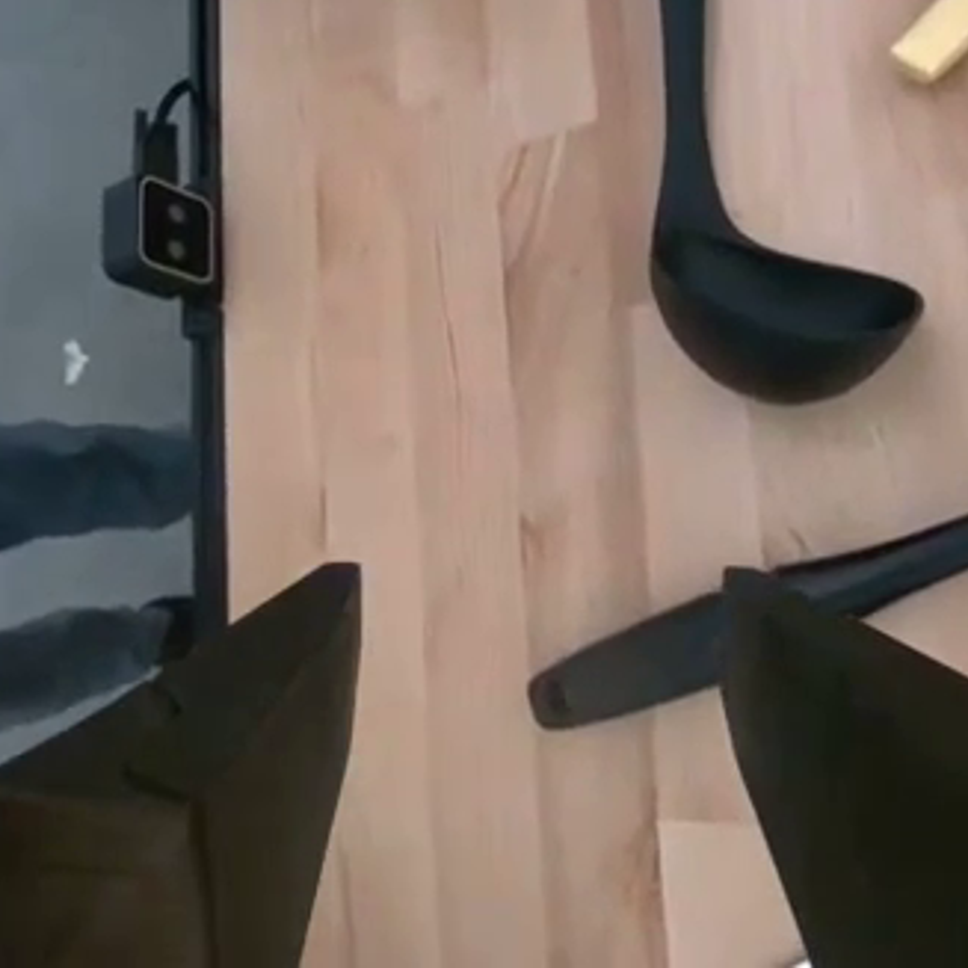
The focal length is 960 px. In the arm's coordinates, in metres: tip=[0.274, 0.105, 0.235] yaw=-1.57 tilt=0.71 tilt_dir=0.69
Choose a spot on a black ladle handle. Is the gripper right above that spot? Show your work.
Black ladle handle: pixel (652, 661)
Spot straight below the gripper: (850, 606)
Offset right in the picture ≈ -0.064 m
Offset up in the picture ≈ -0.019 m
Picture right, in the arm's axes = (cos(yaw), sin(yaw)) = (cos(-1.57), sin(-1.57)) = (0.001, -1.000)
Picture up, in the arm's axes = (-sin(yaw), cos(yaw)) = (1.000, 0.001)
Move = offset right · picture right + offset up · picture up = -0.064 · (0.001, -1.000) + (-0.019) · (1.000, 0.001) = (-0.019, 0.064) m
New position = tip + move = (0.274, 0.105) + (-0.019, 0.064) = (0.255, 0.169) m
Length of the move = √((-0.019)² + 0.064²) = 0.067 m
Lined up (within 0.02 m)? 0.067 ≥ 0.02, so no
